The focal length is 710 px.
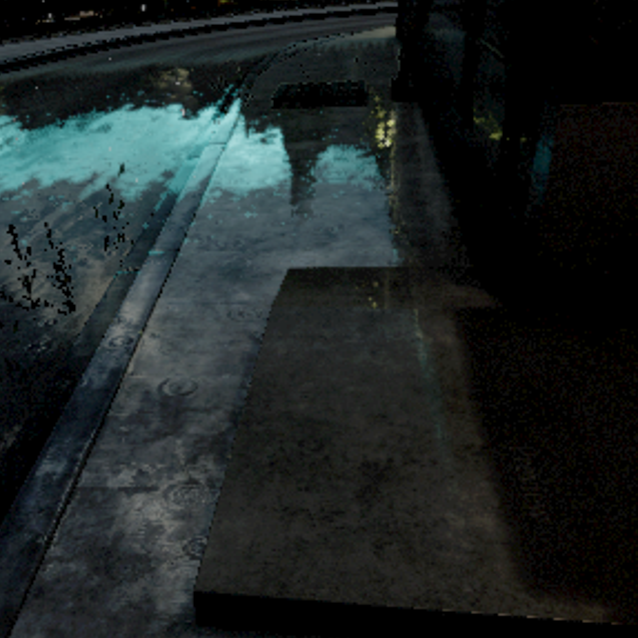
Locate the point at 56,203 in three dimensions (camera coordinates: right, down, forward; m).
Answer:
(-4.05, -1.76, 10.77)

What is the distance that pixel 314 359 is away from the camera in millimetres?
5114

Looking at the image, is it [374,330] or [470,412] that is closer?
[470,412]

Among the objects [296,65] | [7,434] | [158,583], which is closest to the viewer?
[158,583]

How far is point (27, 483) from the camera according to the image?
4.10 meters

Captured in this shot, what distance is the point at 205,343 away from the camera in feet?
19.2

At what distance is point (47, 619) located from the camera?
319 cm

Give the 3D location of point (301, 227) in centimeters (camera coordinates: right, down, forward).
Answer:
(-25, -104, 854)

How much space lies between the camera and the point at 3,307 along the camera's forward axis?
23.7ft

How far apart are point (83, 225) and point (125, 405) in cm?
546

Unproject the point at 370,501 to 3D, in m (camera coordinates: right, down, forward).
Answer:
(0.26, 0.96, 3.69)

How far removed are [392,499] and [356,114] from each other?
1223 centimetres

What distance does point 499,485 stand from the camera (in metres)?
3.83

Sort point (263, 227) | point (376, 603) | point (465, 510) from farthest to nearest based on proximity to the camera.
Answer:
1. point (263, 227)
2. point (465, 510)
3. point (376, 603)

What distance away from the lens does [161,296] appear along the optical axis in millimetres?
6760

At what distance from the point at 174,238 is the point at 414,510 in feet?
17.7

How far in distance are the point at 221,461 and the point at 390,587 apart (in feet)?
5.17

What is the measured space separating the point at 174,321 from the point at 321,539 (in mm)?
3296

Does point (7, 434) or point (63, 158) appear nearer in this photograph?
point (7, 434)

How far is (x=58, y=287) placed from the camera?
7.33m

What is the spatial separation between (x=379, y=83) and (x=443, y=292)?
43.6 ft

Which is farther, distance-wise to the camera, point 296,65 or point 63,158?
point 296,65

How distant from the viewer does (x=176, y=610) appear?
327 cm
